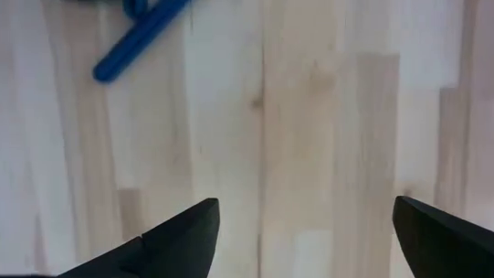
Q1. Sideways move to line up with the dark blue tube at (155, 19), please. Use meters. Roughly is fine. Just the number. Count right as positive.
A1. -0.08

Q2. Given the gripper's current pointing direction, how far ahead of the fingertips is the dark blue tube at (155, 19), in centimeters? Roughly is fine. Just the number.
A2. 8

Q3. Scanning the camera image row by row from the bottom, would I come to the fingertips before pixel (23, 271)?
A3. no

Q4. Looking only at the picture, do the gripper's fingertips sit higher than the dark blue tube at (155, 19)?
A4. no

